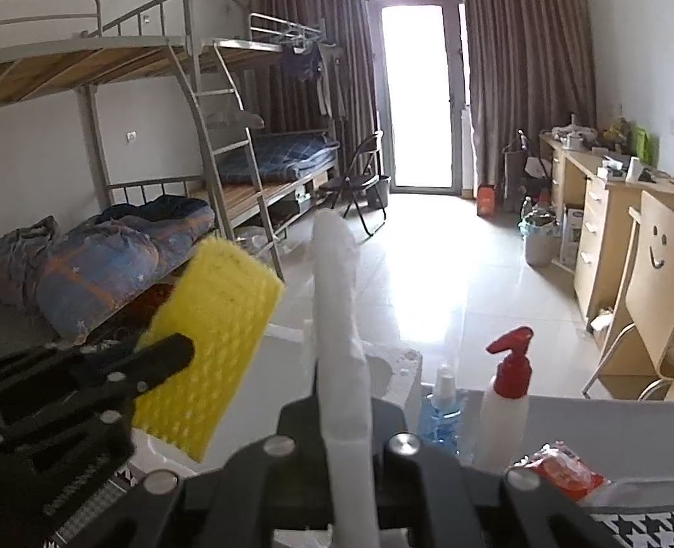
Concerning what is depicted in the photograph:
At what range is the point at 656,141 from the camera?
1.599m

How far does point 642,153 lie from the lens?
1.730m

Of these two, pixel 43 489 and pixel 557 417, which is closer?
pixel 43 489

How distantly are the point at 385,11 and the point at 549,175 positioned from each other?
222.4 cm

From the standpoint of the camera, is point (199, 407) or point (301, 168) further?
point (301, 168)

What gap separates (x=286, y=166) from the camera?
9.834ft

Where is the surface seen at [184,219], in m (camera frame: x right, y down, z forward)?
(-0.748, -0.268, 1.776)

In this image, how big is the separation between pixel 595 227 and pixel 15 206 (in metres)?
3.110

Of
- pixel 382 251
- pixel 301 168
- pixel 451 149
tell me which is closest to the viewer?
pixel 382 251

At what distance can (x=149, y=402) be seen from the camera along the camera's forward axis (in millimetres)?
172

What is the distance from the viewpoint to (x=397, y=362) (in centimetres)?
28.4

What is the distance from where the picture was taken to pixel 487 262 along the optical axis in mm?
2406

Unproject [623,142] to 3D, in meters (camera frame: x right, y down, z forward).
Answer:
(1.940, -0.883, 1.966)

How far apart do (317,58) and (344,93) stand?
823mm

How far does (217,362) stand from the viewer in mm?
192

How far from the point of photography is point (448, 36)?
3062 mm

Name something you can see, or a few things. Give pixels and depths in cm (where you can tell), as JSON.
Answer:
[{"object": "red-capped pump bottle", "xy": [506, 396], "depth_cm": 25.5}, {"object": "white foam sheet", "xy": [338, 295], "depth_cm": 11.0}, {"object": "yellow foam net sleeve", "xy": [213, 339]}, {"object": "blue spray bottle", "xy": [442, 411], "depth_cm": 32.5}, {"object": "red packet", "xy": [558, 468], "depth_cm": 30.3}]

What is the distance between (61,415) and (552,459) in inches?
16.08
